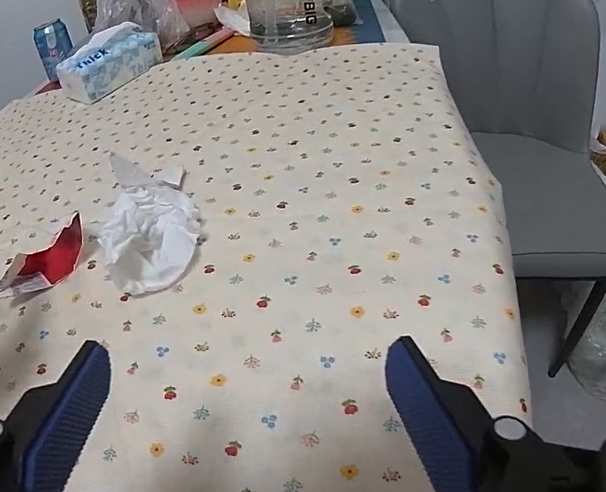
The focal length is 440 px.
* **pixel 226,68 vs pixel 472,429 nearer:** Pixel 472,429.
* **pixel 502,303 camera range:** 23.0 cm.
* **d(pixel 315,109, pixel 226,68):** 18.9 cm.
